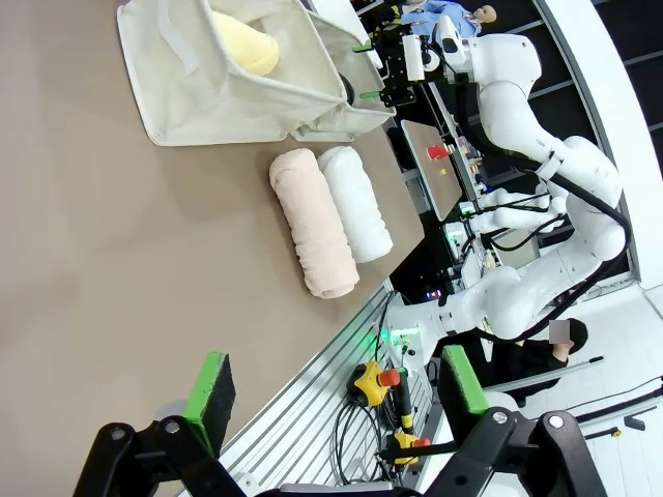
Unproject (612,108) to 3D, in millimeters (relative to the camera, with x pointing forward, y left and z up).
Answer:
(3037, -3065, 1590)

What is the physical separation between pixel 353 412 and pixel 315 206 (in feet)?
1.659

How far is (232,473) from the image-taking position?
1.586ft

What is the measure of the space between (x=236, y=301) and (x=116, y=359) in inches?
6.50

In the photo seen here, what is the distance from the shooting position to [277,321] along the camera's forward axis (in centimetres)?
46.5

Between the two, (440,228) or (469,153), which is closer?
(440,228)

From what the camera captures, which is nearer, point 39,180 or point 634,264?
point 39,180

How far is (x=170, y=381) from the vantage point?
1.024ft

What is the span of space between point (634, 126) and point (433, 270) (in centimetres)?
321.5

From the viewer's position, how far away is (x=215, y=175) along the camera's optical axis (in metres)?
0.446

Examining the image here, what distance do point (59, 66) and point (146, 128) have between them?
0.417ft

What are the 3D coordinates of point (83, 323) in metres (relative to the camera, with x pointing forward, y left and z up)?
(0.258, 0.203, -0.057)

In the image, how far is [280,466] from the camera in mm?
565

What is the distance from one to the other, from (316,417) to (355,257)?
0.322m

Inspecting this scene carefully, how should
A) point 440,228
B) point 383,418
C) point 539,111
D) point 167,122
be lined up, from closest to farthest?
point 167,122
point 383,418
point 440,228
point 539,111

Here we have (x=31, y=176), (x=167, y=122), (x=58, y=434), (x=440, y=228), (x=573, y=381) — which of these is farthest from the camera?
(x=573, y=381)

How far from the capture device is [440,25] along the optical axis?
1.744 feet

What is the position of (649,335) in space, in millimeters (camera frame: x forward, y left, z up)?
(2365, -2769, -711)

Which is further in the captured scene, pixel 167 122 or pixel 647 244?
pixel 647 244

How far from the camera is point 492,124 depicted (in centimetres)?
59.3

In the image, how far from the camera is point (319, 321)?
1.775 ft

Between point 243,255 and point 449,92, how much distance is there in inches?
179.08

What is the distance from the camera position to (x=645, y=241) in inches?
121.78
